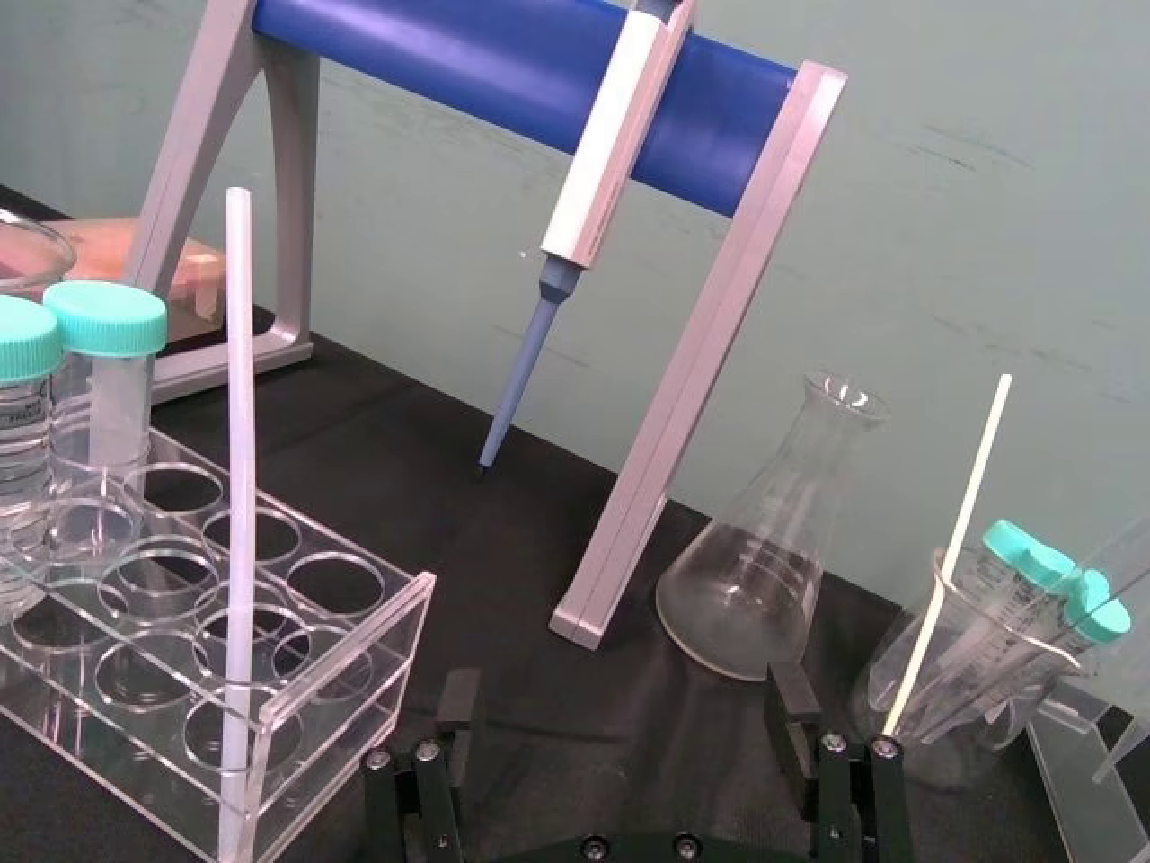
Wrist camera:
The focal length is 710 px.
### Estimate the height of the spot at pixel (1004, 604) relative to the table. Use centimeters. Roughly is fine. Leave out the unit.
9

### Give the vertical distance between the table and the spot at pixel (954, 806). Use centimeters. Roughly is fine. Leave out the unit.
0

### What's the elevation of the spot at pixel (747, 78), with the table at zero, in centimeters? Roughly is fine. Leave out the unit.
26

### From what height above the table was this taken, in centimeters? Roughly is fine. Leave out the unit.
23

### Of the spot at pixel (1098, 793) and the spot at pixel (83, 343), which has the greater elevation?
spot at pixel (83, 343)

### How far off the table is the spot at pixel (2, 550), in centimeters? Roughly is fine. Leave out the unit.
7

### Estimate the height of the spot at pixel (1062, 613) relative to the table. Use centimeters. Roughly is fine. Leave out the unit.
10

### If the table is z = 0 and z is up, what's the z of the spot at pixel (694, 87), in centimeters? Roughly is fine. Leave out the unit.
25

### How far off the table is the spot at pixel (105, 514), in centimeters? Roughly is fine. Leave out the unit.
6

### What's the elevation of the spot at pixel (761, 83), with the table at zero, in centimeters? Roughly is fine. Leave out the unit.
26

